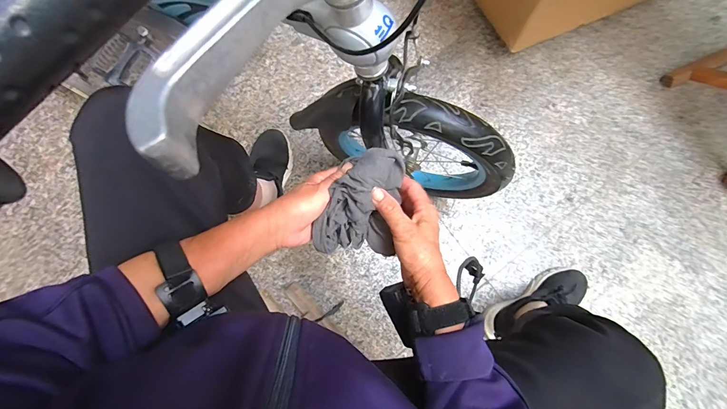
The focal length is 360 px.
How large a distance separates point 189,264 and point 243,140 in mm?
535

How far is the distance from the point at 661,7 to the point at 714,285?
0.69 m

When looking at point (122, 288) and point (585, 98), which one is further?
point (585, 98)

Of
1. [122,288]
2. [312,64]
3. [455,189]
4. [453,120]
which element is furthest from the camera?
[312,64]

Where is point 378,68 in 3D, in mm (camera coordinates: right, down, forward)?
(17, -156, 410)

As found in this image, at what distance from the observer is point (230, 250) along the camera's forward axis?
357mm

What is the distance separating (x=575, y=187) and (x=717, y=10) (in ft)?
2.07

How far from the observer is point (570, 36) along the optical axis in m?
0.89

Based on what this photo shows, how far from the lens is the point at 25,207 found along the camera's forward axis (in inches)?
29.14

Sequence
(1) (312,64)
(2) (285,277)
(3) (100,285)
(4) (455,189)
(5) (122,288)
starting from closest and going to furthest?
(3) (100,285), (5) (122,288), (4) (455,189), (2) (285,277), (1) (312,64)

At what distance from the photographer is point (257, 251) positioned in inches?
14.85

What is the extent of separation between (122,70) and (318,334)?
1.608 feet

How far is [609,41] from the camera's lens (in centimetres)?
89.3

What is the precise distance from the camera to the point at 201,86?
0.07 meters

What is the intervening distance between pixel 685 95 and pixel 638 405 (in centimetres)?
88.5

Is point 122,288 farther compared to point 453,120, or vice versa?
point 453,120

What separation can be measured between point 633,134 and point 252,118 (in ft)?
2.97

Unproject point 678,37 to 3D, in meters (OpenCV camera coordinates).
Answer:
(0.790, -0.420, 0.896)

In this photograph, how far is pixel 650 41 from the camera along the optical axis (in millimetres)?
892

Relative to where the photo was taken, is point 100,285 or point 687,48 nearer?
point 100,285

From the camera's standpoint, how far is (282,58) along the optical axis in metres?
0.84

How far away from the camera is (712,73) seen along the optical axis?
2.643 ft

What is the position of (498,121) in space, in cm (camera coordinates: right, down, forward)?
(32.1, -19.8, 84.7)
